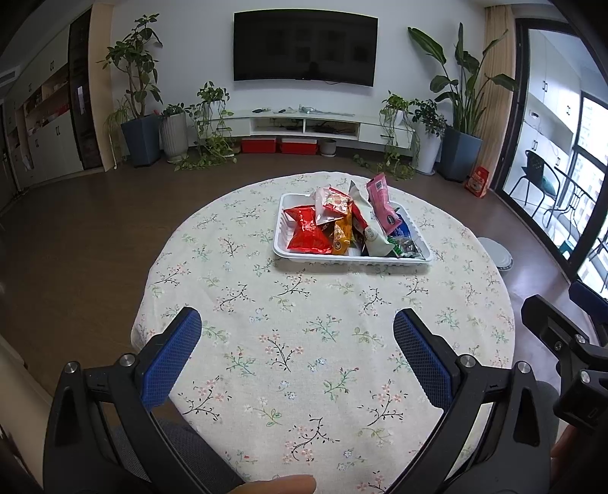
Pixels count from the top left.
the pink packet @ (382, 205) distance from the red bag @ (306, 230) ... 16 centimetres
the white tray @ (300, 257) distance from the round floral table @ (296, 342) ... 14 centimetres
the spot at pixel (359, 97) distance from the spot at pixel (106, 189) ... 294 centimetres
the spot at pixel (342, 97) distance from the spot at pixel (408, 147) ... 86 centimetres
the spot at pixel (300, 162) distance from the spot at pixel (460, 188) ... 179 centimetres
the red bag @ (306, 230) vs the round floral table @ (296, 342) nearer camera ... the round floral table
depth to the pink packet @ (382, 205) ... 44 centimetres
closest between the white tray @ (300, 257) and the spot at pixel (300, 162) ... the white tray @ (300, 257)
